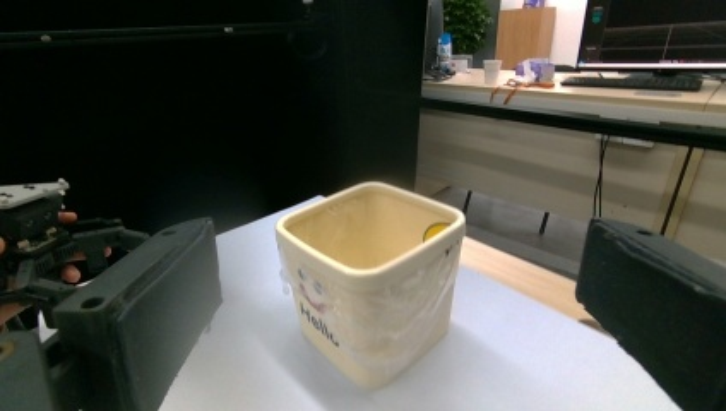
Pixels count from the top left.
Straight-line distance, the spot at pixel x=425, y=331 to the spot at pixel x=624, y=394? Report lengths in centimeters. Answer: 19.7 cm
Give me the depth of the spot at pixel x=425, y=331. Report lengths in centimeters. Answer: 35.7 cm
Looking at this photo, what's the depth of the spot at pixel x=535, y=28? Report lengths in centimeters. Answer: 230.6 cm
